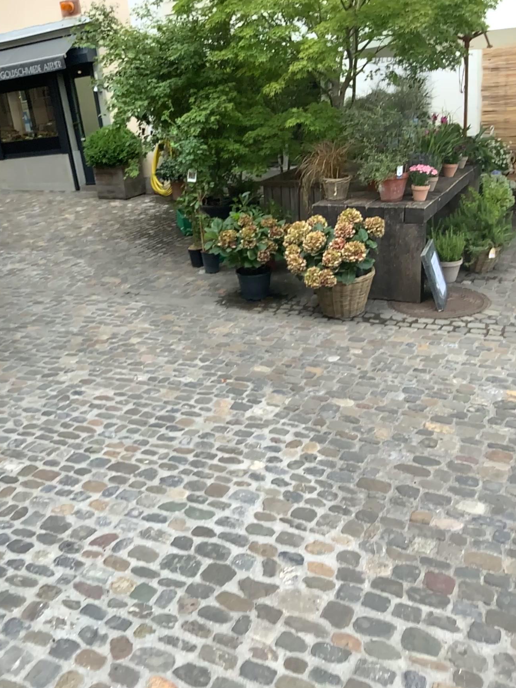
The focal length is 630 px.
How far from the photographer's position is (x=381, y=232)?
4.86 m

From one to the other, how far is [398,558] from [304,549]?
334mm

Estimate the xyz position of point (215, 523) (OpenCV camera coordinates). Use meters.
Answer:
(-0.17, 0.70, 2.48)

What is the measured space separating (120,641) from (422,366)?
8.02 ft

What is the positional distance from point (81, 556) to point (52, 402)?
1.47 m

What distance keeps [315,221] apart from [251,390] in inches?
66.1

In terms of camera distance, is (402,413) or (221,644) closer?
(221,644)

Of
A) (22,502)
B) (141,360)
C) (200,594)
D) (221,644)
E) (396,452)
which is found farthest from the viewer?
(141,360)

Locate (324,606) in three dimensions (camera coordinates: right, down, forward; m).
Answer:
(0.21, 0.84, 2.05)

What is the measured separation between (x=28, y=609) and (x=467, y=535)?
1558mm

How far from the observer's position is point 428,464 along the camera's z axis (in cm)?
279

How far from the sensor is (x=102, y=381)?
3876 millimetres

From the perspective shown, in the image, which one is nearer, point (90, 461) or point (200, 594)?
point (200, 594)

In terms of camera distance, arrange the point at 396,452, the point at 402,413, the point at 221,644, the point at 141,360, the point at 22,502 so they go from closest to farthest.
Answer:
1. the point at 221,644
2. the point at 22,502
3. the point at 396,452
4. the point at 402,413
5. the point at 141,360

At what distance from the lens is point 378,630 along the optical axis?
1.95 meters

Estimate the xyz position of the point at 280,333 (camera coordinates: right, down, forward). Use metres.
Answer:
(0.16, -0.07, 4.53)

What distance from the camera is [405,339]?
168 inches

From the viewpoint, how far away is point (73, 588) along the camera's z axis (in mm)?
2199

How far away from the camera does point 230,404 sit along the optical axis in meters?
3.45

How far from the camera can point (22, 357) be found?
4384 millimetres

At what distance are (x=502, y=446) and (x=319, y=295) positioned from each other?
2179 millimetres

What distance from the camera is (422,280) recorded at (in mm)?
4910

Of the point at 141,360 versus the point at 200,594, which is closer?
the point at 200,594
